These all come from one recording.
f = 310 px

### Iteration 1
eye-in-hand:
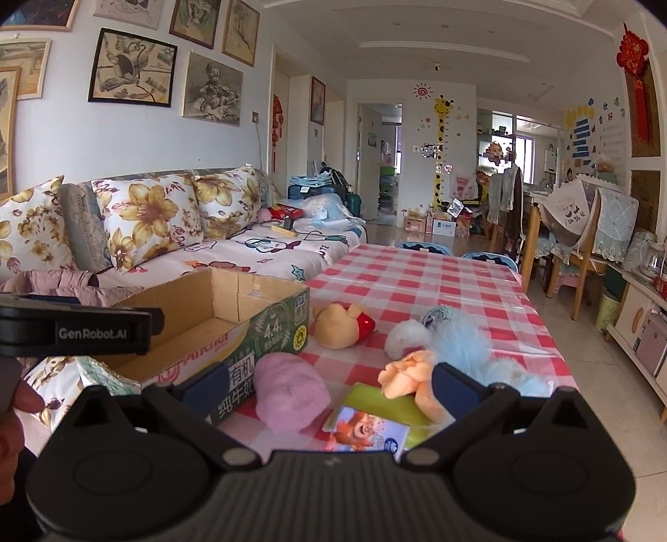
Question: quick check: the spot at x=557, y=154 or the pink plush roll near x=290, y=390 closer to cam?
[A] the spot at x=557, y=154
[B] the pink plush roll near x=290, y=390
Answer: B

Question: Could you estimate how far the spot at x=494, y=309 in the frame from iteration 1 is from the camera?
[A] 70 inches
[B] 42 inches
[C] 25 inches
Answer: C

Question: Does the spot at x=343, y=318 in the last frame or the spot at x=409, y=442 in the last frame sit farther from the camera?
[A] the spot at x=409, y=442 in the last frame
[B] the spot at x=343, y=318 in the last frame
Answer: B


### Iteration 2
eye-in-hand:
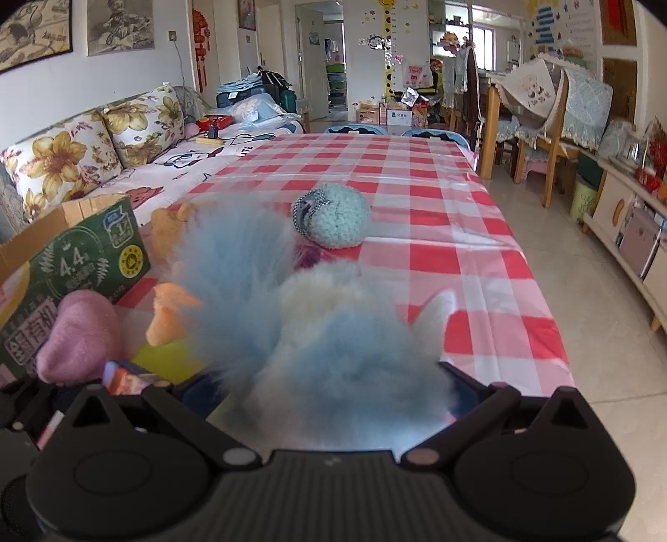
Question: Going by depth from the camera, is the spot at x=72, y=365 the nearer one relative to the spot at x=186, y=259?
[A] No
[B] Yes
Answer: A

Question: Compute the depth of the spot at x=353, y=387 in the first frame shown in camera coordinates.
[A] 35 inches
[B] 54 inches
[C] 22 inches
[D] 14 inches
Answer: D


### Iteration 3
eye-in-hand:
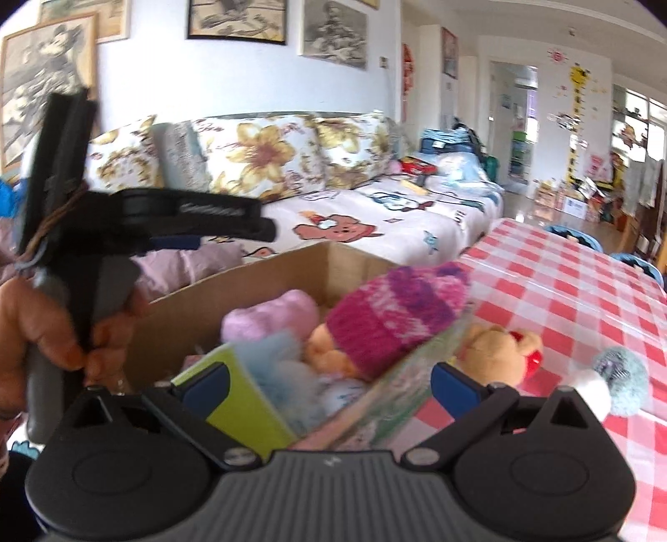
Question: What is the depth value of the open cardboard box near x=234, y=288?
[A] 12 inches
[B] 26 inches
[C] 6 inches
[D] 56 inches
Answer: A

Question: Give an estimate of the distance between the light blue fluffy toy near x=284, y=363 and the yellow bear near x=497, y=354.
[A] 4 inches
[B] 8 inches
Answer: B

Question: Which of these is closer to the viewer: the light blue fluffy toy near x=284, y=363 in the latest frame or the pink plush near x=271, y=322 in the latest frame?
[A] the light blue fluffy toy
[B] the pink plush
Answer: A

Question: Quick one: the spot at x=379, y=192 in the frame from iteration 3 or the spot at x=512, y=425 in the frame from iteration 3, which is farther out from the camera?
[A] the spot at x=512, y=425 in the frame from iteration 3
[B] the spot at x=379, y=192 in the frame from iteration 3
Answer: B


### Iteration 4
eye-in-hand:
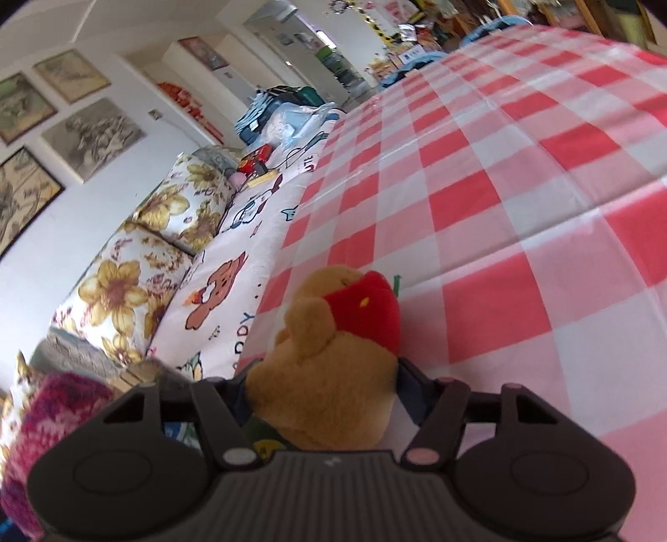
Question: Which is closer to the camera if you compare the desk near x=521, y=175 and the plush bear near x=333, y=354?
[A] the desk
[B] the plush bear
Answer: B


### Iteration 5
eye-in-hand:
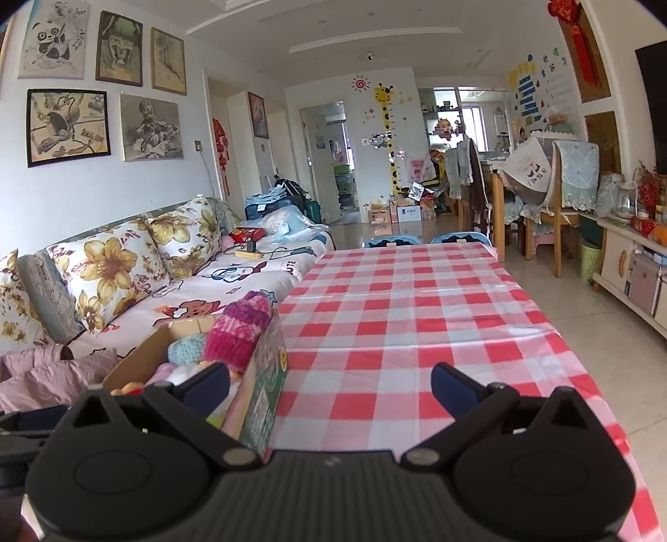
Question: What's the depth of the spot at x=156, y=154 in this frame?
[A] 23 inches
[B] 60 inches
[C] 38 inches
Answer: B

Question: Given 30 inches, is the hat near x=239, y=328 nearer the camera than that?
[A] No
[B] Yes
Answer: B

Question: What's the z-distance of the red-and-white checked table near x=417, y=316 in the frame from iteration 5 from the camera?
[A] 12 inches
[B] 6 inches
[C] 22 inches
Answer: C

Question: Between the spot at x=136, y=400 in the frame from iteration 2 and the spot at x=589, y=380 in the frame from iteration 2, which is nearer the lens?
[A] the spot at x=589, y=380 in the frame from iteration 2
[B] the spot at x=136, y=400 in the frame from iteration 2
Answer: B

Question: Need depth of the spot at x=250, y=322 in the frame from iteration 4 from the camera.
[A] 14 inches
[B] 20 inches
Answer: B

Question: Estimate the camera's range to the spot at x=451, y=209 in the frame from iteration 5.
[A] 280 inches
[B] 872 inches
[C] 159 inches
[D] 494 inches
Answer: C

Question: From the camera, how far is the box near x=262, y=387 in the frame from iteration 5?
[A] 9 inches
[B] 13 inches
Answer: B

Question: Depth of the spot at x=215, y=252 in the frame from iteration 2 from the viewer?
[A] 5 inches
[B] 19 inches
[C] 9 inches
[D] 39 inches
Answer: A

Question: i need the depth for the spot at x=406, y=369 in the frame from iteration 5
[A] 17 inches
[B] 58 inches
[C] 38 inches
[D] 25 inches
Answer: A

